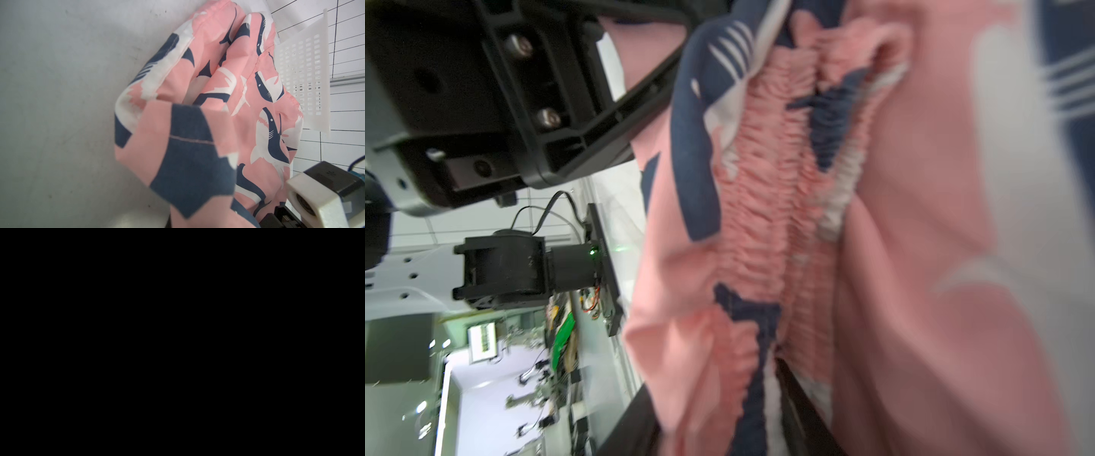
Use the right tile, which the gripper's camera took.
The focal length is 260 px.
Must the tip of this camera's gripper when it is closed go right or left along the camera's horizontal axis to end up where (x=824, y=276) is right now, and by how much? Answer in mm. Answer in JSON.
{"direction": "right", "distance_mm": 33}

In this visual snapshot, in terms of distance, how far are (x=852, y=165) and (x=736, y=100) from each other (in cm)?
3.9

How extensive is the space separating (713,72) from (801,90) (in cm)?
2.3

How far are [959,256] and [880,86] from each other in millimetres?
44

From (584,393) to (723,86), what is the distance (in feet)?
2.63

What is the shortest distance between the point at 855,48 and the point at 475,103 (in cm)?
12.2

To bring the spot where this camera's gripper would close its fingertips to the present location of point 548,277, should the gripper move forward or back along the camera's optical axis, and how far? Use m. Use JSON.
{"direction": "forward", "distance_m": 0.228}

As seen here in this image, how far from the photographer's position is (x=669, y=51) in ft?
0.26

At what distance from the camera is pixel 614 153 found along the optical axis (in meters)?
0.10

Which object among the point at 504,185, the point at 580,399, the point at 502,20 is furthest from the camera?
the point at 580,399

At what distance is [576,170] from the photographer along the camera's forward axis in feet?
0.33

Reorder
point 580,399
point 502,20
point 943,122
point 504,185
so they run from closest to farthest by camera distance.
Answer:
point 943,122 < point 502,20 < point 504,185 < point 580,399

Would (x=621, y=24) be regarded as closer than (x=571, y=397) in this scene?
Yes

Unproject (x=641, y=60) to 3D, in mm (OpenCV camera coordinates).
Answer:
(-27, -51, 84)

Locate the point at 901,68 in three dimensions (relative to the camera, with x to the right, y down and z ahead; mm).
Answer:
(43, -36, 62)

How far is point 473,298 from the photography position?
26.7cm

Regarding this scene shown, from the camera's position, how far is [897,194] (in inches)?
2.76

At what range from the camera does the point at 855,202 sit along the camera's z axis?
7.9 cm

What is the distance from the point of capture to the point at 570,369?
68.5 cm

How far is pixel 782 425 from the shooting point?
7.4 cm

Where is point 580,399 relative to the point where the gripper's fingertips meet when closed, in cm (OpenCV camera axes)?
(-37.5, 36.8, 57.8)

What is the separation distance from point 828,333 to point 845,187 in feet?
0.15

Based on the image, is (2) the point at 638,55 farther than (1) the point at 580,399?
No

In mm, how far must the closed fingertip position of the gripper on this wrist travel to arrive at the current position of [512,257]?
303

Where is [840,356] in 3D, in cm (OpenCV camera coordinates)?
(4.1, 4.2, 8.9)

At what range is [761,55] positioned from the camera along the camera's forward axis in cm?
6.3
